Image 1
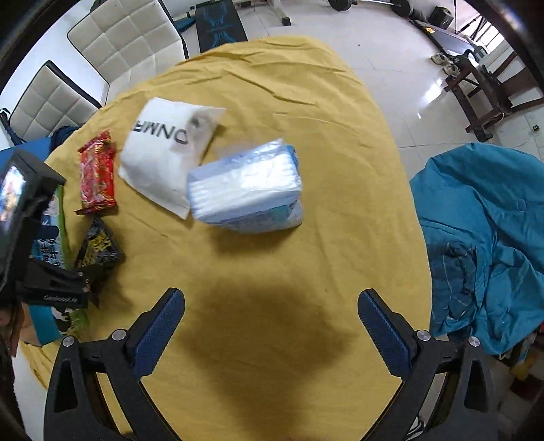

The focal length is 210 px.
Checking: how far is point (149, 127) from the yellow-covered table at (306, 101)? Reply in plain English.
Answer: My estimate is 164 millimeters.
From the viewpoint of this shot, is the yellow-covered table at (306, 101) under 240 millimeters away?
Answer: Yes
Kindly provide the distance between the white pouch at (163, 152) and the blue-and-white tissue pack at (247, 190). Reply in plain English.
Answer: That's roughly 108 millimeters.
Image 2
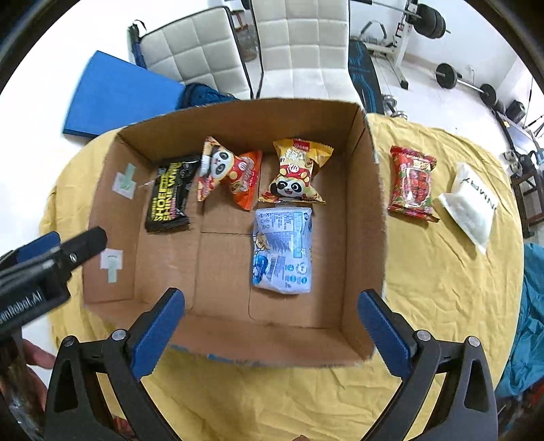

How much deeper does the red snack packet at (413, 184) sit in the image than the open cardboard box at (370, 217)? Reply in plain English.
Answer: Estimated 66 millimeters.
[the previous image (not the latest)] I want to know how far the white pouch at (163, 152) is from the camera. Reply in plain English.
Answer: 160 millimeters, roughly.
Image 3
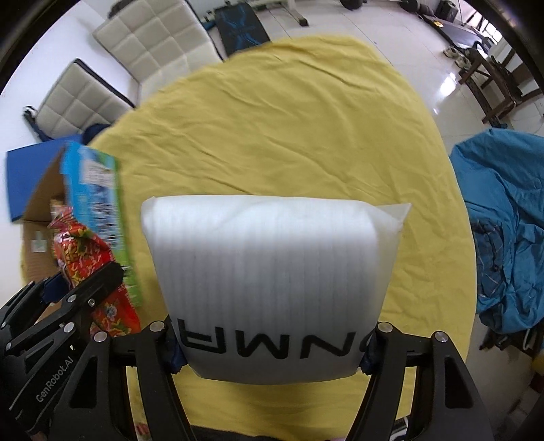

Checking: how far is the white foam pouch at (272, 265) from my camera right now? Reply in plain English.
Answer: It's roughly 63 millimeters from the lens.
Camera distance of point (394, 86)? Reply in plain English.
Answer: The depth is 206 millimeters.
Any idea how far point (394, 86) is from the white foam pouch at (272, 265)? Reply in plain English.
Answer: 315 millimeters or so.
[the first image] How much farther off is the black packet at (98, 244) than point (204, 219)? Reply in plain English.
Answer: About 81 millimeters.
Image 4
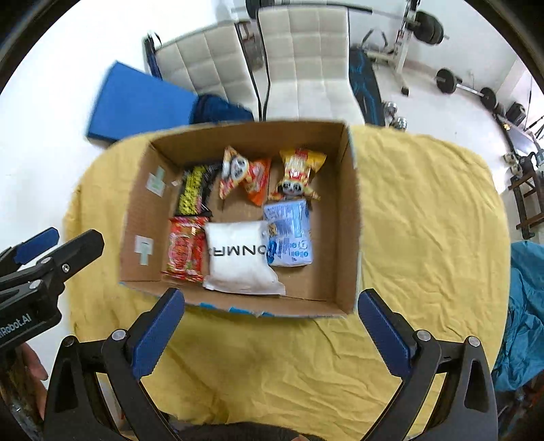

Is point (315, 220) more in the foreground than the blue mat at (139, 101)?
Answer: Yes
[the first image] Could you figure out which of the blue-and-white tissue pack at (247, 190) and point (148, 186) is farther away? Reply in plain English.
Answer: Probably point (148, 186).
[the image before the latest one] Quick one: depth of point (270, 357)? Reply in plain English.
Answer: 71 millimeters.
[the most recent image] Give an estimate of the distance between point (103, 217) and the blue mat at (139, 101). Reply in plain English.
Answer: Roughly 425 millimeters.
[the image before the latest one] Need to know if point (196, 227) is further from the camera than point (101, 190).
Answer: No
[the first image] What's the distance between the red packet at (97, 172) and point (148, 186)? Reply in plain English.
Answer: Estimated: 101 millimeters.
